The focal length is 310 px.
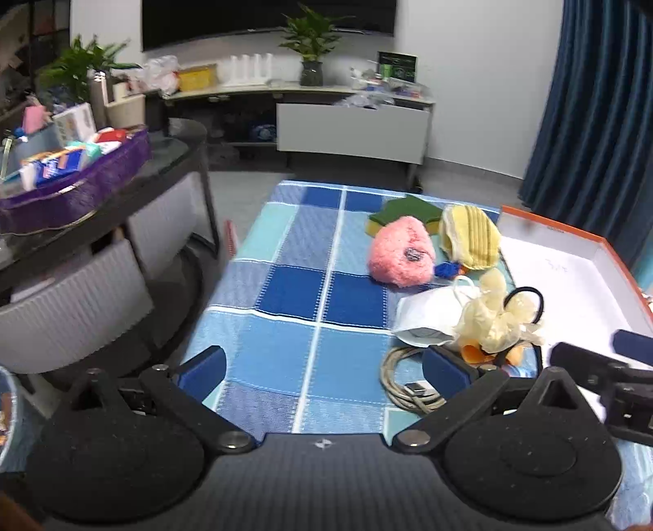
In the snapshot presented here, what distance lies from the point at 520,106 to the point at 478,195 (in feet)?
2.005

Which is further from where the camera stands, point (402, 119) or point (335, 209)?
point (402, 119)

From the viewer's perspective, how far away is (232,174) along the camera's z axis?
138.7cm

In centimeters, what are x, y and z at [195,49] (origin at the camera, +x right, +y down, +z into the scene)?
(-70.9, -124.5, 118.1)

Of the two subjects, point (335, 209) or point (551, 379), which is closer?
point (551, 379)

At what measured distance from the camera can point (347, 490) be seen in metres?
0.046

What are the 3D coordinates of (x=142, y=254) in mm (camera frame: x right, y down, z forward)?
(-325, -46, 466)

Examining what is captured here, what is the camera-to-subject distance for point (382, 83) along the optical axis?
1.116 meters

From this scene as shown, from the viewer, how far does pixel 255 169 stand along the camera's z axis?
1418mm

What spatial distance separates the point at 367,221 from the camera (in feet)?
1.211

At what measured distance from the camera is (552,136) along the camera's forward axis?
1.098 m

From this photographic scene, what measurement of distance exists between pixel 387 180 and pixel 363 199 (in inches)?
40.83

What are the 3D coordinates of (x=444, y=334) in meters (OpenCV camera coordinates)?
(0.091, 0.042, 0.223)

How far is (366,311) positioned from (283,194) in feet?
0.834

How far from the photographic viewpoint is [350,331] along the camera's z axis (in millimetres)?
264

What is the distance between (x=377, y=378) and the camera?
0.230 m

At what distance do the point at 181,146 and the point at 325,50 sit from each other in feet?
3.291

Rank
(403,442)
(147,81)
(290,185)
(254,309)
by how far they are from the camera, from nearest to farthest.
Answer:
(403,442), (254,309), (290,185), (147,81)

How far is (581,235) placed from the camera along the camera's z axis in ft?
1.178

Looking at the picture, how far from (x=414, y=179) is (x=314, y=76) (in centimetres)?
67.8

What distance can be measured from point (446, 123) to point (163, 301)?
1.567 m

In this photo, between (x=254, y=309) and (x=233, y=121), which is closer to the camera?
(x=254, y=309)

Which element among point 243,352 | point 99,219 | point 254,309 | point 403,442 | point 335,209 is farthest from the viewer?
point 335,209
